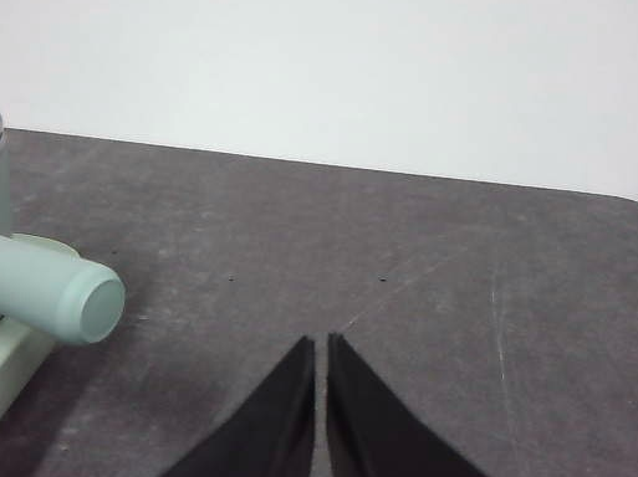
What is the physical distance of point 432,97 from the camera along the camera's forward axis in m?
0.697

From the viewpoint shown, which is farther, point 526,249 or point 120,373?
point 526,249

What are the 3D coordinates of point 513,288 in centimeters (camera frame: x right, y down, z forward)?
(16.8, 4.4, 48.9)

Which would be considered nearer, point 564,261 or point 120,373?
point 120,373

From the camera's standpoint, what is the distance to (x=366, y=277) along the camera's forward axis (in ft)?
1.568

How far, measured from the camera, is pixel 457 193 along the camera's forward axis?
694mm

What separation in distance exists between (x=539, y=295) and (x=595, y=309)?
0.045 meters

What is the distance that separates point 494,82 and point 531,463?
0.497 m

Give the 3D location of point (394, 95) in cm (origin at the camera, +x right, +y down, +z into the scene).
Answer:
(9.5, -18.1, 69.8)

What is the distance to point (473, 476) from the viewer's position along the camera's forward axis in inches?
2.88

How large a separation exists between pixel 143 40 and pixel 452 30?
0.372 m

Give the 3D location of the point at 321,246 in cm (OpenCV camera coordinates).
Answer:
(0.2, 0.7, 51.9)

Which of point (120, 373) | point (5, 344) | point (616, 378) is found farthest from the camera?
point (616, 378)

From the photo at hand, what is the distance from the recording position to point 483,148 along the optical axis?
72.3cm

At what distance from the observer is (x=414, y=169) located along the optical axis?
741 millimetres

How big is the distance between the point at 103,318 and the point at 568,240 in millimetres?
521

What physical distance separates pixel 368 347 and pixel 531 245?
0.270m

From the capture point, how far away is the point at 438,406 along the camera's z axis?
0.346m

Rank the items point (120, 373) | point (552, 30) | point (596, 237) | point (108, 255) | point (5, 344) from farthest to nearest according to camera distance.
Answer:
point (552, 30) > point (596, 237) > point (108, 255) > point (120, 373) > point (5, 344)

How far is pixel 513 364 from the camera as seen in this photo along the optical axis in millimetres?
392

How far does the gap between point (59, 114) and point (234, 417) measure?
0.736 m

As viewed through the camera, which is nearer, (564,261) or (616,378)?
(616,378)

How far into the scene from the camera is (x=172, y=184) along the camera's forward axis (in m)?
0.612
